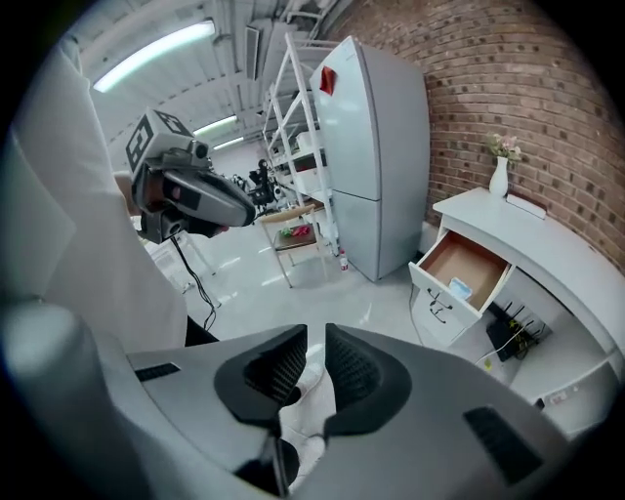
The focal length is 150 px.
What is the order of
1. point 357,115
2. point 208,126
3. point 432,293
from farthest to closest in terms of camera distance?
point 208,126 → point 357,115 → point 432,293

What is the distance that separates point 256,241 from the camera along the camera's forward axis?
242.0 cm

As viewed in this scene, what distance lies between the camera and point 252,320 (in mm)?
1177

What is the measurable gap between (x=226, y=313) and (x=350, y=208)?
151.3cm

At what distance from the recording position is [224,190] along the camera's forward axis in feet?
0.60

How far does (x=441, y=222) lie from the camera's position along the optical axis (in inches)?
20.85

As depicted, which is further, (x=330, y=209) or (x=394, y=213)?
(x=330, y=209)

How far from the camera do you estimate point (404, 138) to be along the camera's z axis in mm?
688

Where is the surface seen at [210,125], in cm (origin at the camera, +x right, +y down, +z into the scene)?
(-327.2, -391.3, 329.4)

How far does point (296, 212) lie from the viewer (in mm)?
957

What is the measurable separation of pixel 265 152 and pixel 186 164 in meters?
6.67

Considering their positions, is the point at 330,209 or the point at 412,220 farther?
the point at 330,209

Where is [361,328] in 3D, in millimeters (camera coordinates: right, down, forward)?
(341, 568, 956)

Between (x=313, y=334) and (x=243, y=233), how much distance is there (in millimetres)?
2538

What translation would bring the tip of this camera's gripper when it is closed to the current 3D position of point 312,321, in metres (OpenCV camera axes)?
(-0.008, 0.514, 0.979)

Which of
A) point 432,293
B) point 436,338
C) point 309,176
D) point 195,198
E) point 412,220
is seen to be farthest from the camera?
point 309,176

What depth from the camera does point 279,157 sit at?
266.3 cm

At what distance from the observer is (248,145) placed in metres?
4.92

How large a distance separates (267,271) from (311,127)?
1532 mm

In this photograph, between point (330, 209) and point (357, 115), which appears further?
point (330, 209)

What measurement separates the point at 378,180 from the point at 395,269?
89.0 centimetres

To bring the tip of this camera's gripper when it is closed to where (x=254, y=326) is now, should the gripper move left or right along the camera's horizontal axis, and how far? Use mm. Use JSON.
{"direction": "left", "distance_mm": 498}

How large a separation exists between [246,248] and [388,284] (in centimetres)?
209.3

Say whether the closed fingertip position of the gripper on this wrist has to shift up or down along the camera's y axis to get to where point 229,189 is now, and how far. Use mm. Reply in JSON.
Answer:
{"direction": "up", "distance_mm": 135}

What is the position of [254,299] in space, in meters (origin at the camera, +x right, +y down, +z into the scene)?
(-0.596, 0.505, 1.385)

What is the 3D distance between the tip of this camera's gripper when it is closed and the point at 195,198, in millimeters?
175

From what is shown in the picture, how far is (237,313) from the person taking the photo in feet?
4.15
